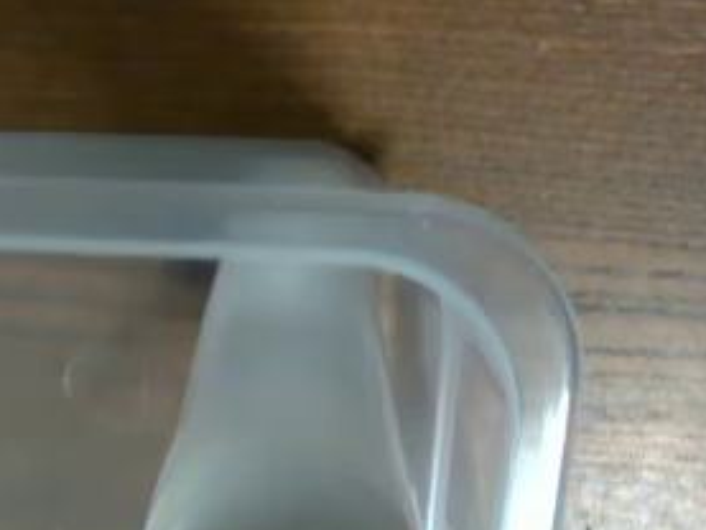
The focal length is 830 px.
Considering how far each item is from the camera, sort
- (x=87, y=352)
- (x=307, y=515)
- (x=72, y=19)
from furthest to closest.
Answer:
(x=87, y=352), (x=72, y=19), (x=307, y=515)

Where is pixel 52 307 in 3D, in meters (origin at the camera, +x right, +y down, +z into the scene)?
(-0.071, 0.010, 0.189)

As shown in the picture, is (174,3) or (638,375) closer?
(174,3)

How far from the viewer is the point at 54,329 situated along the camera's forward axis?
191mm

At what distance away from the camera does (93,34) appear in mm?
174

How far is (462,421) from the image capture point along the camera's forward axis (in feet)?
0.65

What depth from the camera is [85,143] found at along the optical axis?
18.0 centimetres

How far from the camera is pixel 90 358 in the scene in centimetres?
19.3

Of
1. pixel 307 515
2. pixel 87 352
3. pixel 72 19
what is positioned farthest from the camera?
pixel 87 352

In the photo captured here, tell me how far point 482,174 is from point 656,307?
0.167ft

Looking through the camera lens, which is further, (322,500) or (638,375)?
(638,375)

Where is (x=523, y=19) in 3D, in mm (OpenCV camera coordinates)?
(34, -50, 178)

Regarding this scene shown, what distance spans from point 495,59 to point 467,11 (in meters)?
0.01

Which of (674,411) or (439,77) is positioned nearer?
(439,77)

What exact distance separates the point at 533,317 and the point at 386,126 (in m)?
0.06

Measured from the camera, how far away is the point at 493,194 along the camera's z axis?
18.9 centimetres

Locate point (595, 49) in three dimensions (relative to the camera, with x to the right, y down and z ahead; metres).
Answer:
(0.048, -0.044, 0.181)

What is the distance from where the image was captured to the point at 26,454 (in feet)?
0.66

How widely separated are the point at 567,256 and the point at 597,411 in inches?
1.59

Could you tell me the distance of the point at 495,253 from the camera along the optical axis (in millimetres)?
190

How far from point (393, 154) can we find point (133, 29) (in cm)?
6.2

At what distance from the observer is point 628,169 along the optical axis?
18.8cm
